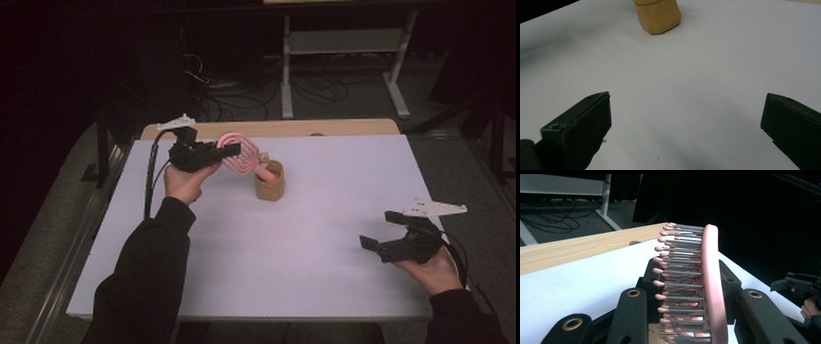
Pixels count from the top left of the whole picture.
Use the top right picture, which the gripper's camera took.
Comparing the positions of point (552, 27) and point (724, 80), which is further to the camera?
point (552, 27)

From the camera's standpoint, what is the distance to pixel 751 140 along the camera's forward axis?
0.468 feet

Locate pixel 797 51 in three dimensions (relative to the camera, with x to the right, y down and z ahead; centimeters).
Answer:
(16.8, -4.3, 20.2)

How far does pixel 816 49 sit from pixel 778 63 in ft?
0.18

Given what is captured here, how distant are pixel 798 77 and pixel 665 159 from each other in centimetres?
17.4

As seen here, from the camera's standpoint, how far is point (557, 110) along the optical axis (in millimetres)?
213

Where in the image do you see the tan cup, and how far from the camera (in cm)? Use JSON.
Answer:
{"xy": [657, 14], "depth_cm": 26.8}

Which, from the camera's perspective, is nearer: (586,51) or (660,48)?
(660,48)

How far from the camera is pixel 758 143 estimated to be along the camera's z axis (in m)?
0.14

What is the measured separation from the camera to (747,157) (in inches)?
5.28

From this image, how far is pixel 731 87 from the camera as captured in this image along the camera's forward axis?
0.19 metres

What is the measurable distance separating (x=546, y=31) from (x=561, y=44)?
0.425 feet

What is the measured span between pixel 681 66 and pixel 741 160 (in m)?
0.14

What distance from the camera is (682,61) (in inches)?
9.14

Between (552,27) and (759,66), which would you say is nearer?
(759,66)

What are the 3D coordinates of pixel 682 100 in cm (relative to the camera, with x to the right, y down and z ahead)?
(1.5, 1.9, 18.6)

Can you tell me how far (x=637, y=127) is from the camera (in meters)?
0.17

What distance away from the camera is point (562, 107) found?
21.7cm
